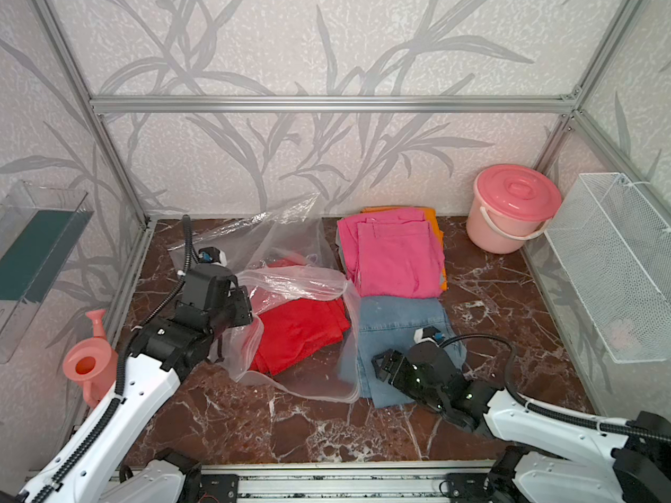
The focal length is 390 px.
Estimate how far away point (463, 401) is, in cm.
63.3
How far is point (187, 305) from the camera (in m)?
0.561
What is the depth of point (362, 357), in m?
0.887
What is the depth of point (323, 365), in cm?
92.8
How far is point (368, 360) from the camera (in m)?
0.877
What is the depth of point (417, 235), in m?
1.061
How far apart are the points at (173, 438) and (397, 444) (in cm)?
47.0
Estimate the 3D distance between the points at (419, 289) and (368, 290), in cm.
13.1
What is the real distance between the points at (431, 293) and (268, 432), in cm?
52.1
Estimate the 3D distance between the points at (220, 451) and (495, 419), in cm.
53.9
